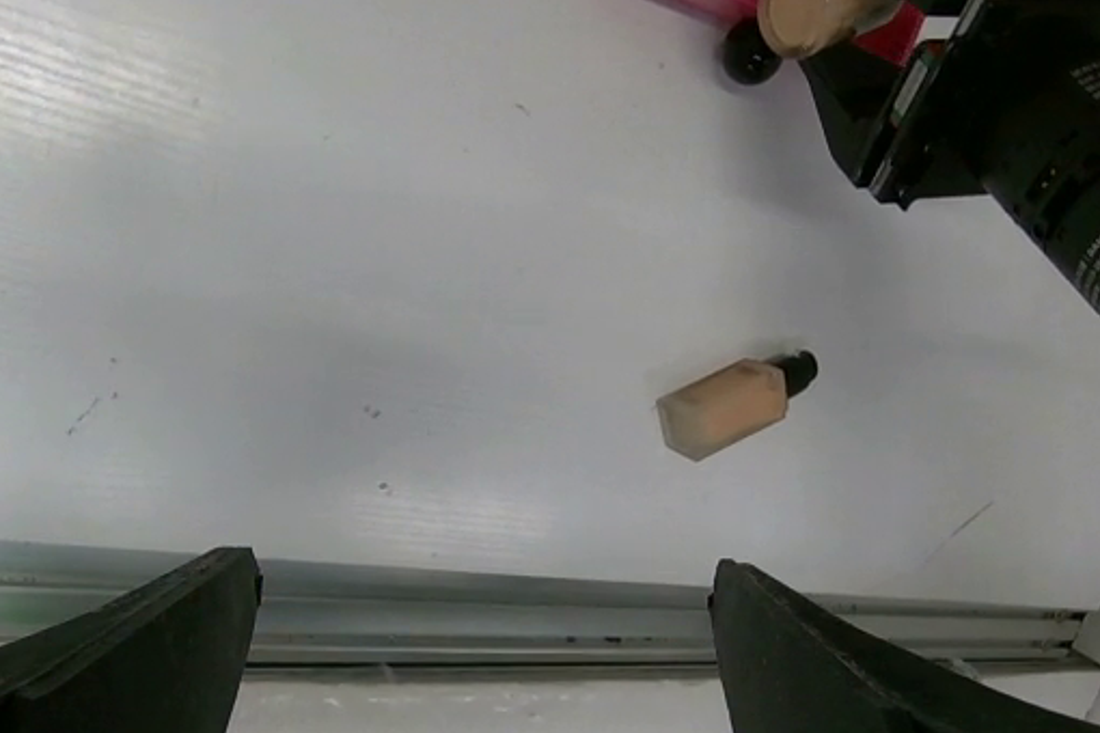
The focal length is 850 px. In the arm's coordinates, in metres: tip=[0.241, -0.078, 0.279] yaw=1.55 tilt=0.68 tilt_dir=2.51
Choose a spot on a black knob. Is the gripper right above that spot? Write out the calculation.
Black knob: at (751, 61)
Going straight down, the gripper lands at: (251, 328)
Offset right in the picture ≈ 0.237 m
Offset up in the picture ≈ 0.118 m
Picture right, in the arm's axes = (cos(yaw), sin(yaw)) = (cos(1.55), sin(1.55)) = (0.021, 1.000)
Picture up, in the arm's axes = (-sin(yaw), cos(yaw)) = (-1.000, 0.021)
Move = offset right · picture right + offset up · picture up = 0.237 · (0.021, 1.000) + 0.118 · (-1.000, 0.021) = (-0.113, 0.239) m
Target = tip + move = (0.241, -0.078) + (-0.113, 0.239) = (0.128, 0.161) m
Distance to move = √((-0.113)² + 0.239²) = 0.264 m
Lined up (within 0.02 m)? 0.264 ≥ 0.02, so no
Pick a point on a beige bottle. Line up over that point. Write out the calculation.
Beige bottle: at (740, 399)
Going straight down, the gripper lands at: (251, 328)
Offset right in the picture ≈ 0.255 m
Offset up in the picture ≈ -0.052 m
Picture right, in the arm's axes = (cos(yaw), sin(yaw)) = (cos(1.55), sin(1.55)) = (0.021, 1.000)
Picture up, in the arm's axes = (-sin(yaw), cos(yaw)) = (-1.000, 0.021)
Move = offset right · picture right + offset up · picture up = 0.255 · (0.021, 1.000) + (-0.052) · (-1.000, 0.021) = (0.057, 0.254) m
Target = tip + move = (0.241, -0.078) + (0.057, 0.254) = (0.298, 0.176) m
Distance to move = √(0.057² + 0.254²) = 0.260 m
Lined up already (within 0.02 m)? 0.260 ≥ 0.02, so no
